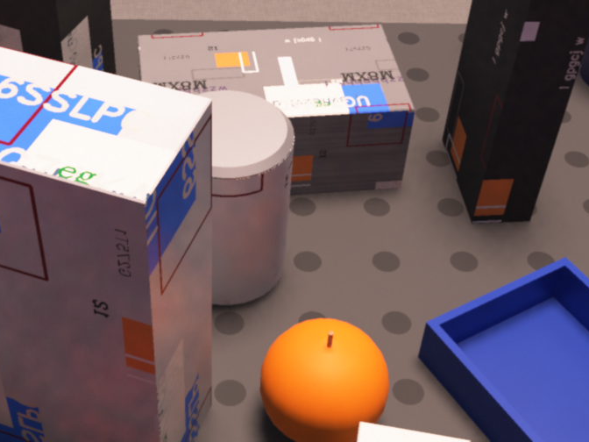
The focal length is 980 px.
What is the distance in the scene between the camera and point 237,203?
523mm

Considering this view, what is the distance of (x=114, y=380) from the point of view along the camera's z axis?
0.43 m

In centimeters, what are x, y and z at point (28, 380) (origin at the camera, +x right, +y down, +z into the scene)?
(-12.3, 7.4, 45.0)

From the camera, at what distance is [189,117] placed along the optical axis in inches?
14.85

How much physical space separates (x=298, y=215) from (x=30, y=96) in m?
0.29

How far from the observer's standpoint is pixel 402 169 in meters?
0.66

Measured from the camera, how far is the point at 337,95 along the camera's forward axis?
628 mm

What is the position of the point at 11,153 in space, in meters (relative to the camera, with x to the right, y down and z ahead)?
(-0.104, -0.025, 0.357)

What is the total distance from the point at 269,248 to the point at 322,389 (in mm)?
110

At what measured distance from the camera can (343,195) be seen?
0.66 m

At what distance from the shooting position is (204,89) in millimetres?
624

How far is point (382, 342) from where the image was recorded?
1.881 feet

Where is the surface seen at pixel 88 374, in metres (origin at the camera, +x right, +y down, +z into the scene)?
(-0.091, 0.067, 0.429)

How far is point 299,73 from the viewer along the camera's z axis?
0.64 m
